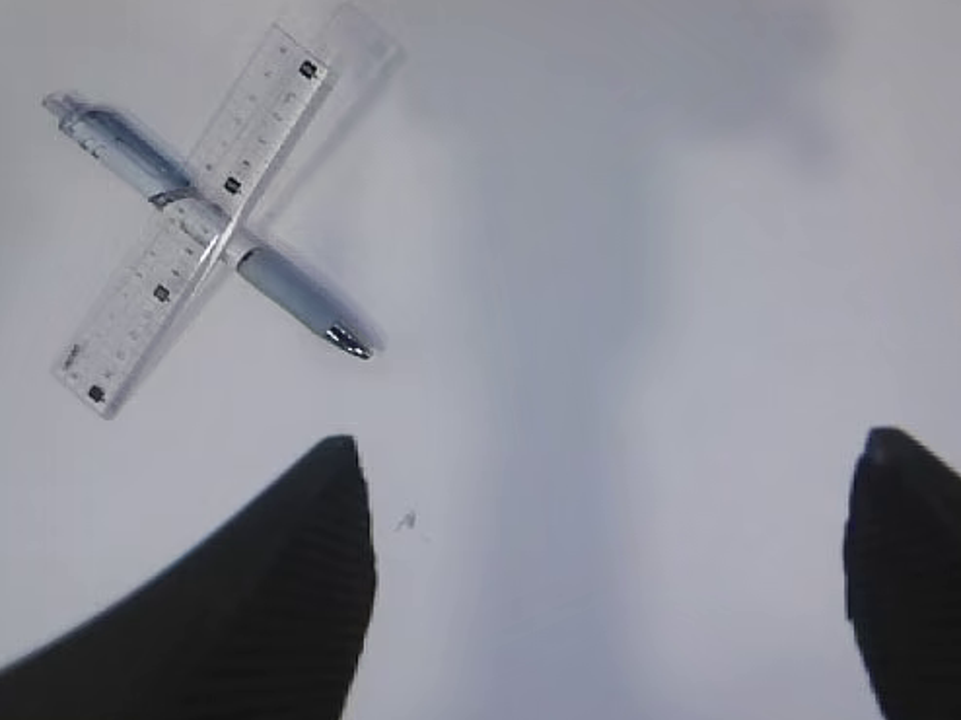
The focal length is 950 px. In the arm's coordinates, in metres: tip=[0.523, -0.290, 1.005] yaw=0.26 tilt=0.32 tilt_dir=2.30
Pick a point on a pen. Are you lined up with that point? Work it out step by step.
Pen: pixel (107, 135)
Going straight down, the gripper lands at: (679, 246)
Offset right in the picture ~ -0.203 m
Offset up in the picture ~ 0.037 m
Picture right, in the arm's axes = (cos(yaw), sin(yaw)) = (cos(0.26), sin(0.26)) = (0.966, 0.257)
Picture up, in the arm's axes = (-sin(yaw), cos(yaw)) = (-0.257, 0.966)
Move = offset right * picture right + offset up * picture up = -0.203 * (0.966, 0.257) + 0.037 * (-0.257, 0.966) = (-0.206, -0.016) m
New position = tip + move = (0.523, -0.290) + (-0.206, -0.016) = (0.317, -0.306) m
Length of the move = sqrt((-0.206)**2 + (-0.016)**2) = 0.207 m
Lined up (within 0.02 m)? 0.207 >= 0.02, so no
